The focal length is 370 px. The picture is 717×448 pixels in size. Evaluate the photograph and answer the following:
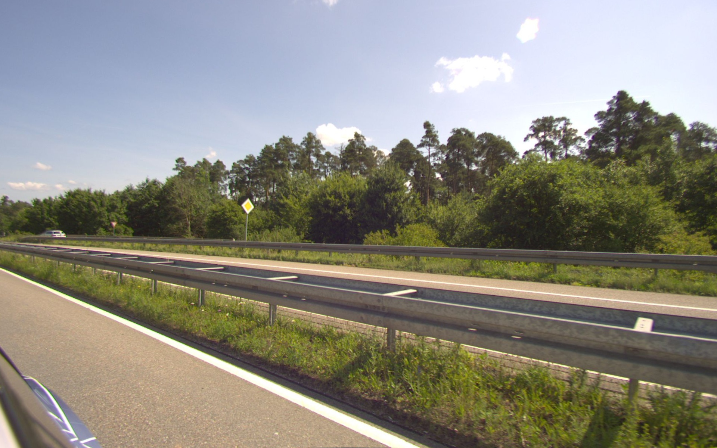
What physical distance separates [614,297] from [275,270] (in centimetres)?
934

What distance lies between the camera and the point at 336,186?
124 feet

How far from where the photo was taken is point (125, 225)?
210 ft

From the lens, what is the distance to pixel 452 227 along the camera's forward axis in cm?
3279

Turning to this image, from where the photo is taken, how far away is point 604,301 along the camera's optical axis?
666 cm

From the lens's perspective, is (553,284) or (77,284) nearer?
(553,284)

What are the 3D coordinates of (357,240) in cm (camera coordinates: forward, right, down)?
(3626, 50, 166)

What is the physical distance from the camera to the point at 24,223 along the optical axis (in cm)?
7525

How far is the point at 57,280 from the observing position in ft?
34.4

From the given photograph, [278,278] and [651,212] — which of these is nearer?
[278,278]

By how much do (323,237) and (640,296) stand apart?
32.4 metres

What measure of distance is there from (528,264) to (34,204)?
90.2 m

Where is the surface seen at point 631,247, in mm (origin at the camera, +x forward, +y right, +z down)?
(26840, 20092, 1725)

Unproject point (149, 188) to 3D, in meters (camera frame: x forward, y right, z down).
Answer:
(66.57, -36.33, -5.91)

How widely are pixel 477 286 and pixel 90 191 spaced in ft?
256

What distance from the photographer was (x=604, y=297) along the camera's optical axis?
23.1 ft

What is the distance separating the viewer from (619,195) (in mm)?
26217

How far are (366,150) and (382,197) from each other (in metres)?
29.8

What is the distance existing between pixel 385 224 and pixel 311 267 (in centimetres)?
2086

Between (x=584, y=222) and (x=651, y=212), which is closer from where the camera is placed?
(x=651, y=212)

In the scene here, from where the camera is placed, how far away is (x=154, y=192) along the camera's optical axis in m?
65.4

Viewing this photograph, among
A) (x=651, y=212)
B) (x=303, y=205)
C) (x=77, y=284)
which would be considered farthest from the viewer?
(x=303, y=205)

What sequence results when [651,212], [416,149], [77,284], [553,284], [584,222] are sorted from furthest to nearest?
[416,149] > [584,222] > [651,212] > [77,284] > [553,284]
